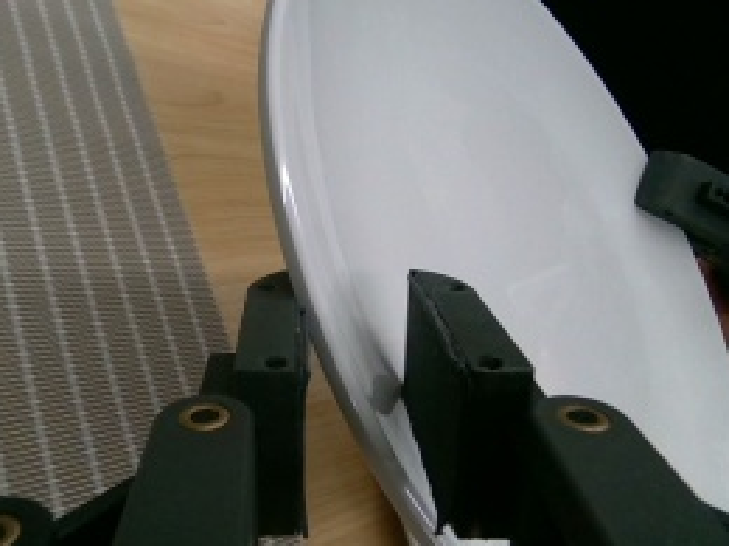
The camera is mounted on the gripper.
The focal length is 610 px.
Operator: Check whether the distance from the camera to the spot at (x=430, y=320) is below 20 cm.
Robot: yes
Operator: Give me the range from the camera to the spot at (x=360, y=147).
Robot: 15.4 cm
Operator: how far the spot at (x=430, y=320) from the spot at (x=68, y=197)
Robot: 17.2 cm
